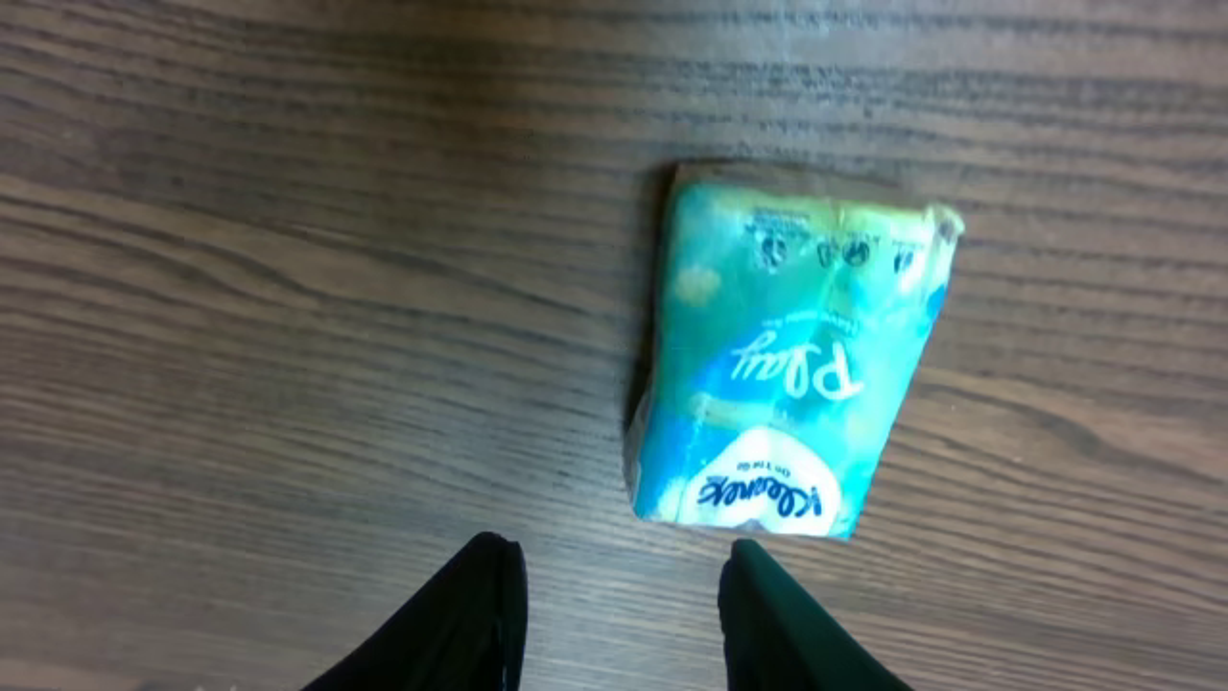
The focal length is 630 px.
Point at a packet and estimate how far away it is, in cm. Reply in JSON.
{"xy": [808, 258], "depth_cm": 10.9}
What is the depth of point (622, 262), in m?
0.138
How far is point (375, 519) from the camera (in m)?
0.170
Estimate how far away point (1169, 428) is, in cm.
15.6
